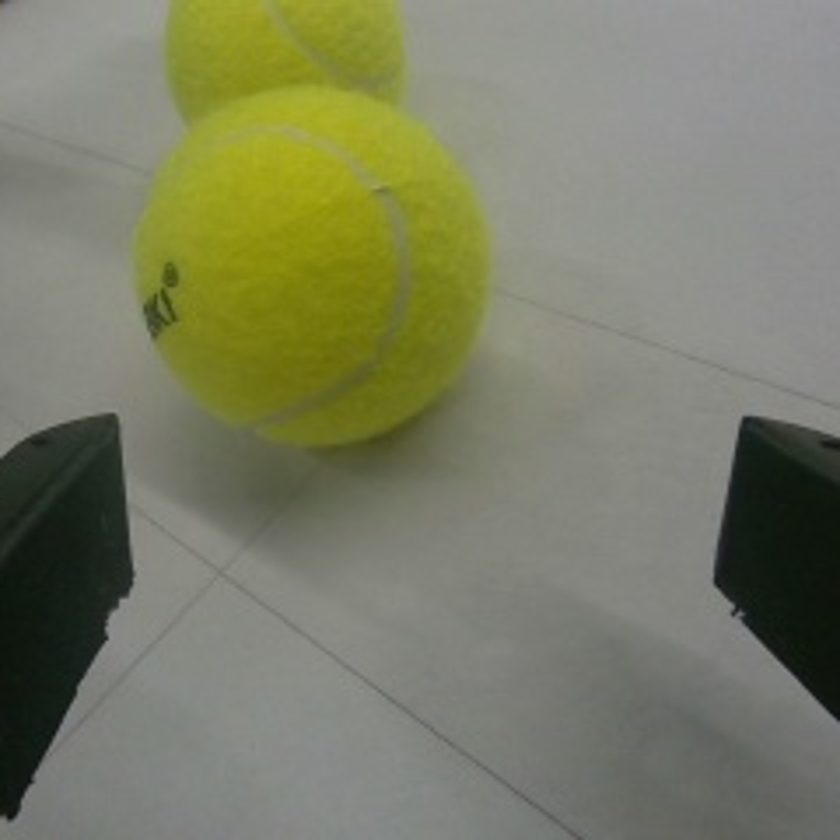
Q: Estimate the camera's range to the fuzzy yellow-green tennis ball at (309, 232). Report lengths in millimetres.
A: 116 mm
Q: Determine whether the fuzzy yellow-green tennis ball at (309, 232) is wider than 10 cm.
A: no
